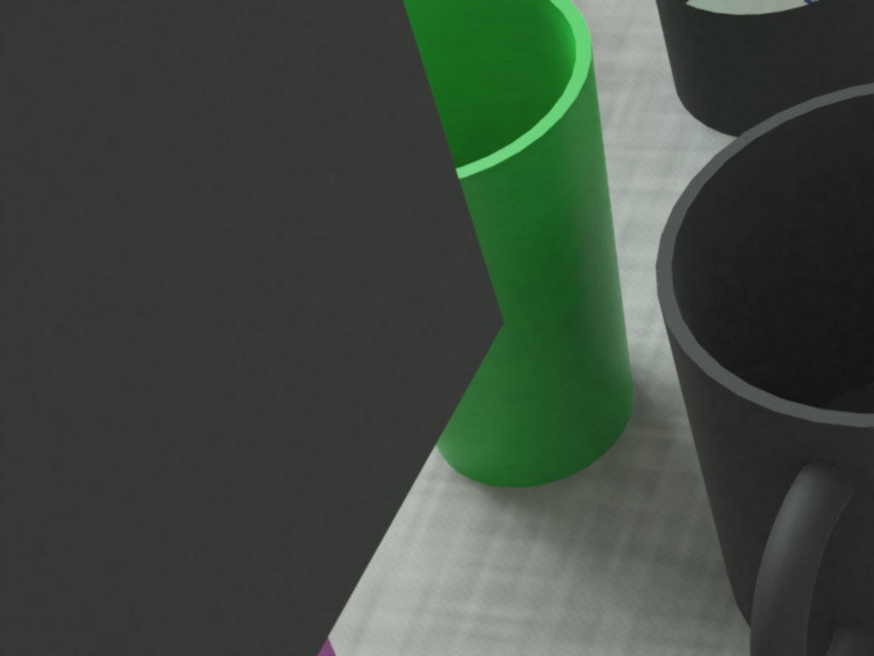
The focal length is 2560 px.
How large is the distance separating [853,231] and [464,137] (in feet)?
0.29

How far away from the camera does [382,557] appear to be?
557mm

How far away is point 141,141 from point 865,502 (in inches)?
7.64

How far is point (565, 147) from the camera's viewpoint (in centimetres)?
49.6

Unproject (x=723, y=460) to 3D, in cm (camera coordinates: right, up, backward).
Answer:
(5.3, -2.5, -47.5)

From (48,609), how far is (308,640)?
6.5cm

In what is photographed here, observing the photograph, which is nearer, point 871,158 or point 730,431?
point 730,431

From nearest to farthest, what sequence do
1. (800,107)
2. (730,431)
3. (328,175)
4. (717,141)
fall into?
(328,175)
(730,431)
(800,107)
(717,141)

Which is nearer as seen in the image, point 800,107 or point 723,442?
point 723,442

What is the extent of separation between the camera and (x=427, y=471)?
22.51 inches

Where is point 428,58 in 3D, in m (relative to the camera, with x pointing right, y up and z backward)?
(-0.002, 0.057, -0.541)

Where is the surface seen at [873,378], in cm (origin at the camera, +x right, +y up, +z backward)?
(9.4, -1.1, -55.3)

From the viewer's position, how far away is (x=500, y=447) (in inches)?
21.66

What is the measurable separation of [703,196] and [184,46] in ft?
0.66

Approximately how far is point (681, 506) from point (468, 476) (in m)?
0.05

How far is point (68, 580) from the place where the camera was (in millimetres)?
304

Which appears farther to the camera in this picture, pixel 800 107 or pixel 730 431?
pixel 800 107

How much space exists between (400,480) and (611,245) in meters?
0.17

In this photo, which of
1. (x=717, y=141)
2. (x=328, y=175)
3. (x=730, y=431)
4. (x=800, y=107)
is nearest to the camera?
(x=328, y=175)

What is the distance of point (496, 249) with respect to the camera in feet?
1.65

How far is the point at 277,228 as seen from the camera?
0.34 metres

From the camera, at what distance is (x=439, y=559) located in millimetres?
553

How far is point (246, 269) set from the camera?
329 mm
